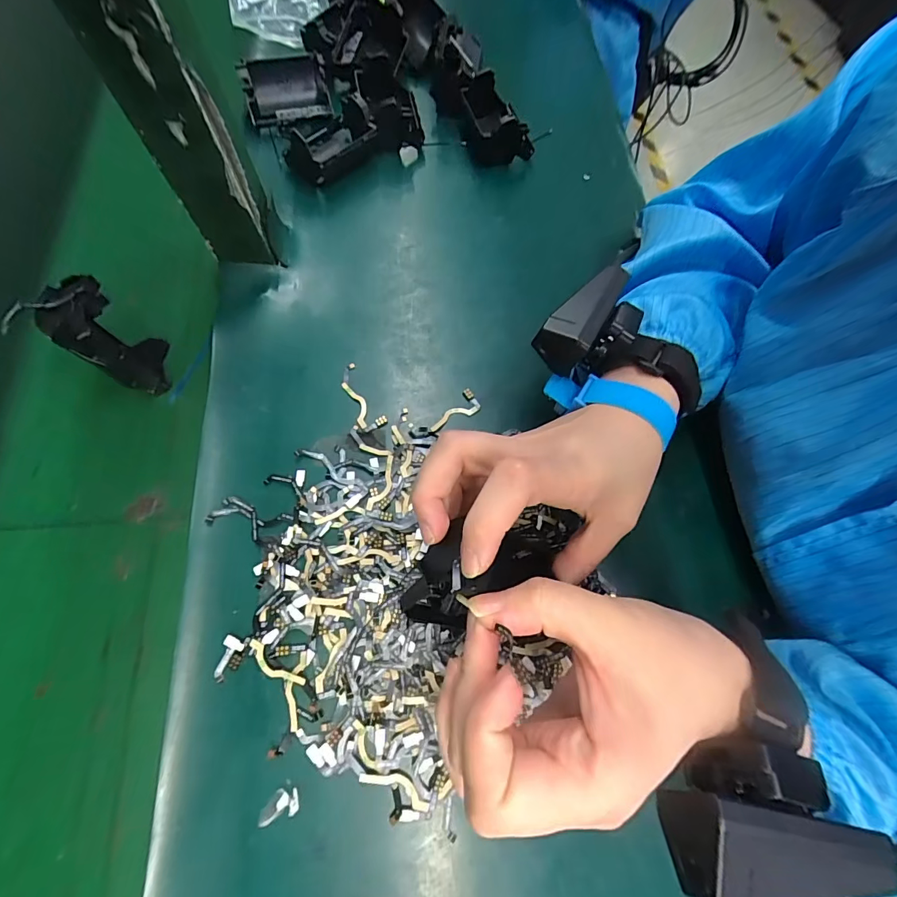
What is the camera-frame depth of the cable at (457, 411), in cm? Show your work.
Edge pixels: (471, 390), (432, 433)
Real size across the view: about 4.1 cm
Size in pixels = sqrt((471 - 432)^2 + (433 - 390)^2) = 58 px
Focal length: about 430 px
Distance from the camera = focal length * real size / size in pixels = 430 * 4.1 / 58 = 30.4 cm
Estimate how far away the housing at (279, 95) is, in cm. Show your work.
Edge pixels: (245, 102), (328, 85)
Real size across the view: about 7.5 cm
Size in pixels = sqrt((328 - 245)^2 + (102 - 85)^2) = 85 px
Distance from the camera = focal length * real size / size in pixels = 430 * 7.5 / 85 = 37.9 cm
